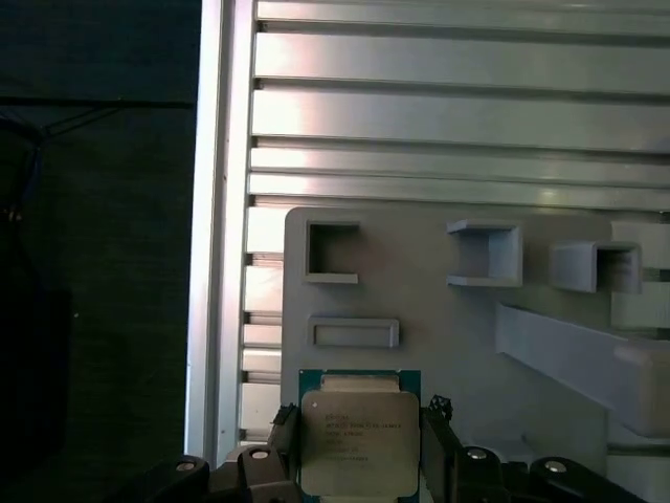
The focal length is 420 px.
- In this picture, how far from the camera is the spot at (x=394, y=194)?
A) 14.9 cm
B) 28.1 cm
- B) 28.1 cm
- In this picture, how far from the camera is the spot at (x=124, y=316)?
A) 111.3 cm
B) 422.5 cm
C) 57.2 cm
D) 216.9 cm
- A) 111.3 cm
- In this picture, how far from the camera is the spot at (x=166, y=272)?
A) 111.5 cm
B) 221.4 cm
- A) 111.5 cm
- In this picture, how far from the camera is the spot at (x=88, y=128)?
A) 112.4 cm
B) 63.9 cm
C) 347.6 cm
D) 197.6 cm
- A) 112.4 cm
- In this picture, how far from the camera is the spot at (x=431, y=210)?
A) 12.6 cm
B) 27.8 cm
C) 134.2 cm
D) 61.0 cm
- B) 27.8 cm
